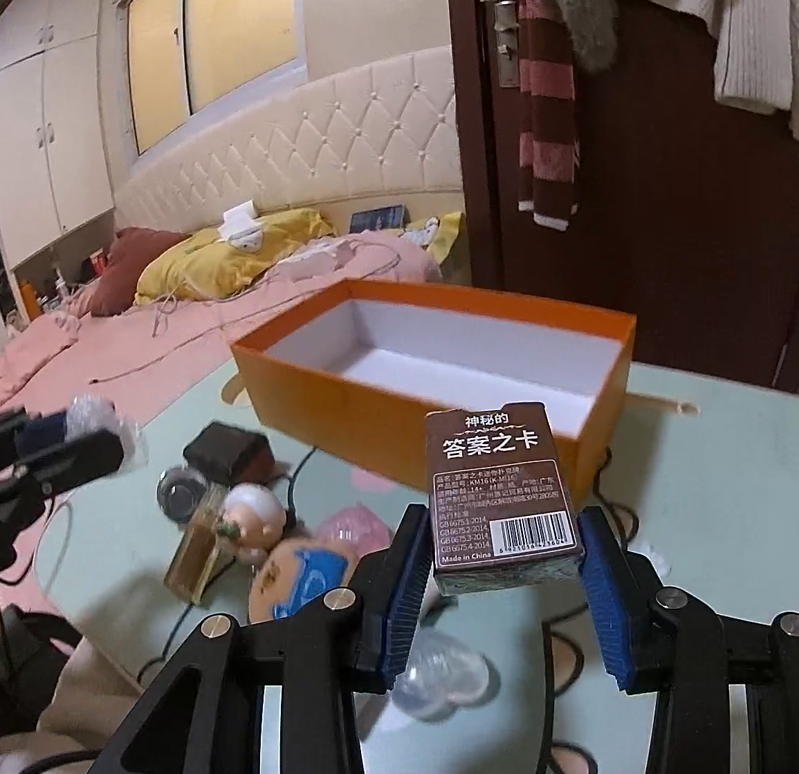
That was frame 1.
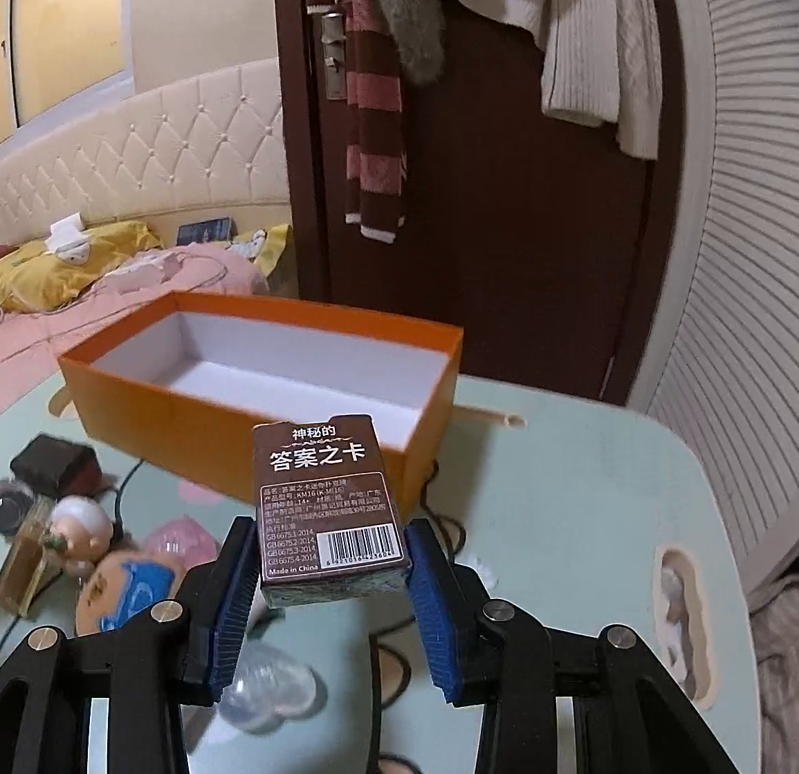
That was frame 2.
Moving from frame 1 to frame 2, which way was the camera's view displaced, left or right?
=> right
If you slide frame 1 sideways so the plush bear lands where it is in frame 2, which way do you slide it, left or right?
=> left
